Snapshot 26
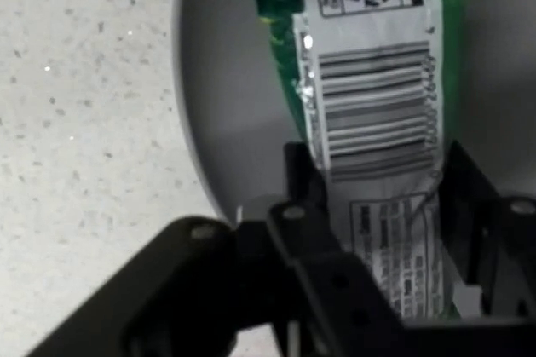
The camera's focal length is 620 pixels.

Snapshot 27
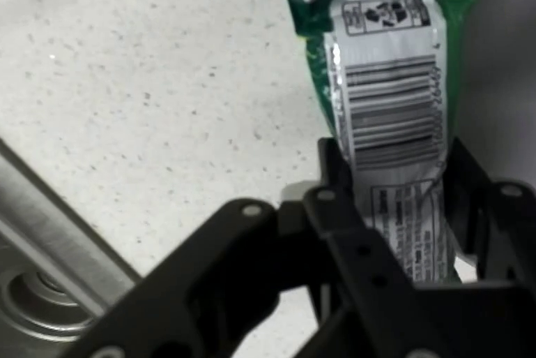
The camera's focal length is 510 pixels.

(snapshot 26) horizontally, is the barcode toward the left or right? Right.
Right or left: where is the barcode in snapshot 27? Right.
